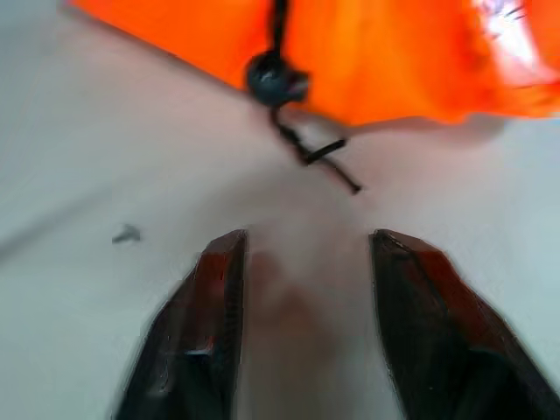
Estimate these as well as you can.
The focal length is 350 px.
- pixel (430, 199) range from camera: 117 millimetres
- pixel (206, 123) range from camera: 130 millimetres
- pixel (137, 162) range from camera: 121 millimetres
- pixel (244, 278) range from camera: 100 millimetres
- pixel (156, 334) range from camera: 65 millimetres
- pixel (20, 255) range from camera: 102 millimetres
